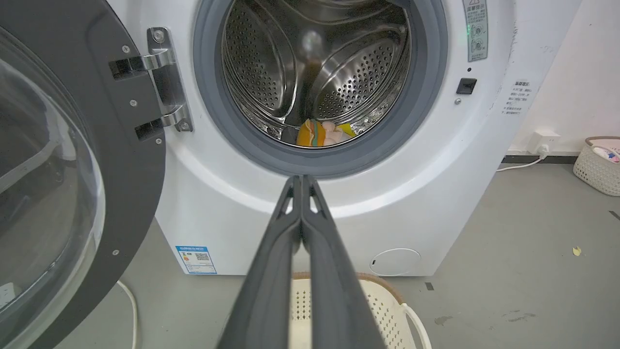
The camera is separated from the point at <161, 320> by 51.5 cm.
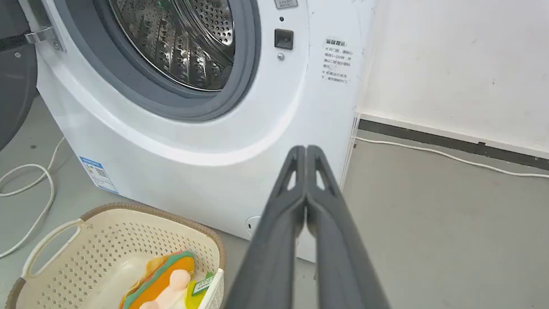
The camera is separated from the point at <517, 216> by 66.6 cm.
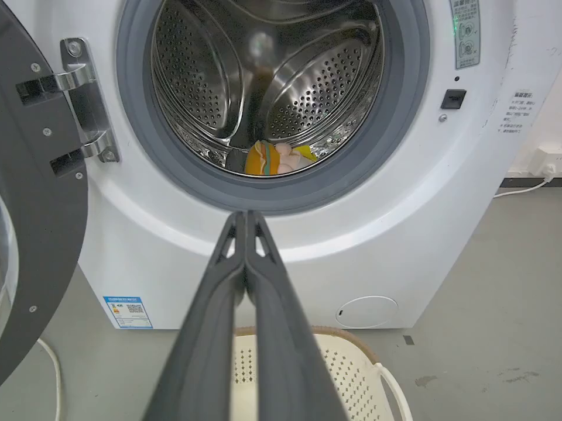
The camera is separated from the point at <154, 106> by 33.3 cm.
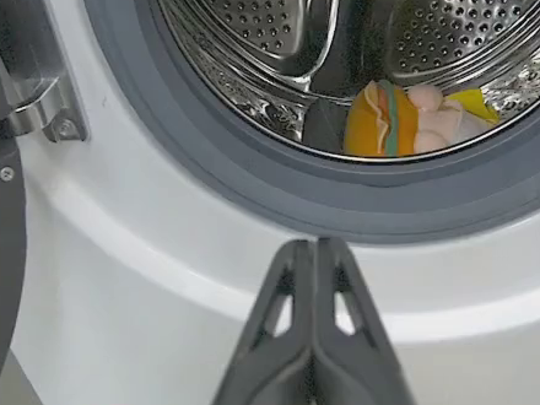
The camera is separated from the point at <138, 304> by 44.7 cm.
